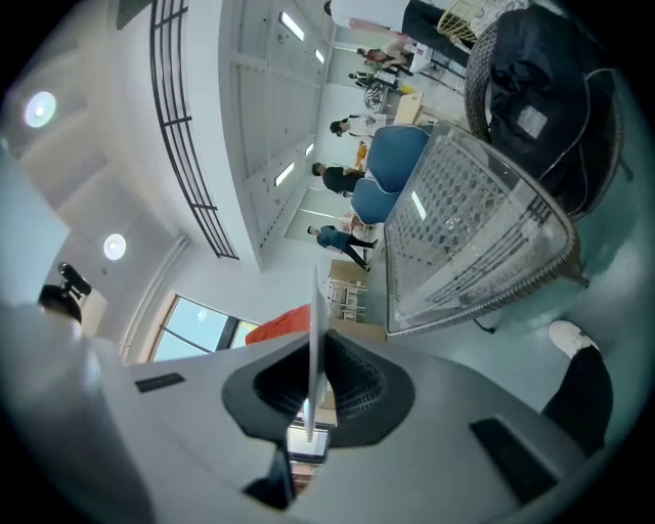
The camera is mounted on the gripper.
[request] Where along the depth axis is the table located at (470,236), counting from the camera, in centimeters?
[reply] Looks like 28.7 centimeters.
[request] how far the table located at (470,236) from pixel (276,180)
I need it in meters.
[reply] That's roughly 3.413 meters.
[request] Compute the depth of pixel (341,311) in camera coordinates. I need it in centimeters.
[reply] It's 281.7 centimeters away.
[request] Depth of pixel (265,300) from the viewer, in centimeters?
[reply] It's roughly 325.0 centimeters from the lens.
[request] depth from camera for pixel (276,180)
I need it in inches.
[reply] It's roughly 116.7 inches from the lens.
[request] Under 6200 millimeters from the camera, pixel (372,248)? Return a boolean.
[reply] True
